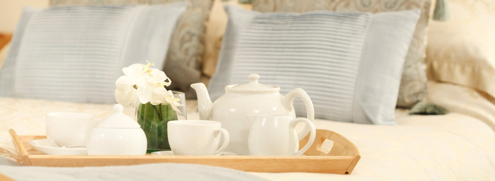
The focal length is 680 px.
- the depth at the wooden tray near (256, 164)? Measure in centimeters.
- 92.1 centimeters
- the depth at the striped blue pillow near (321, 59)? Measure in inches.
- 59.3 inches
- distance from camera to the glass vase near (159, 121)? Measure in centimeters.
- 103.8 centimeters
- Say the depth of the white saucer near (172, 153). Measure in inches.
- 40.2 inches
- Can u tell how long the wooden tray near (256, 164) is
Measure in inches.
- 18.4 inches
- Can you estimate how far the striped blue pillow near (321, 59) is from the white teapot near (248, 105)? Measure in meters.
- 0.509 meters
